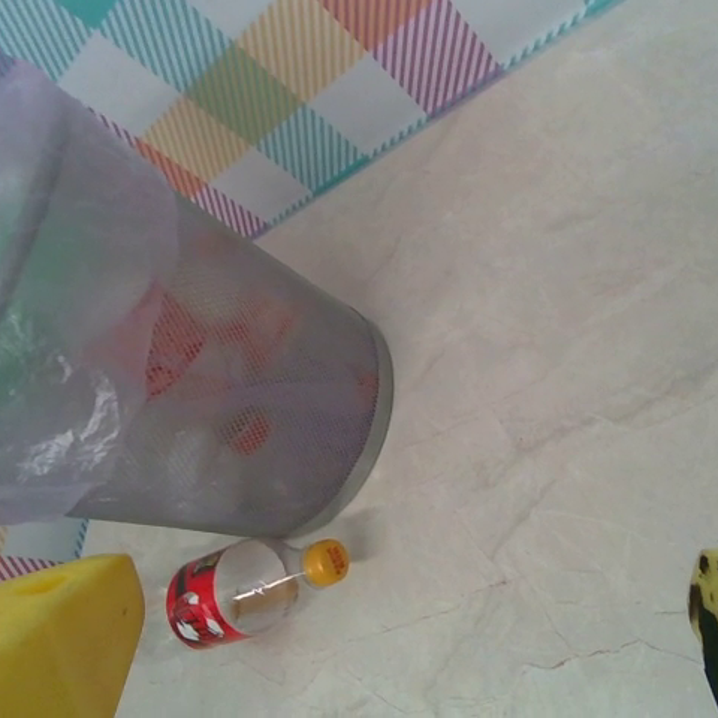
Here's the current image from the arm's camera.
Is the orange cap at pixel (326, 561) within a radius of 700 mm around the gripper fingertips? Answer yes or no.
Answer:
Yes.
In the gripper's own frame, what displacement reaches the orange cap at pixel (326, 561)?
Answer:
Left 55 mm, down 224 mm, forward 228 mm.
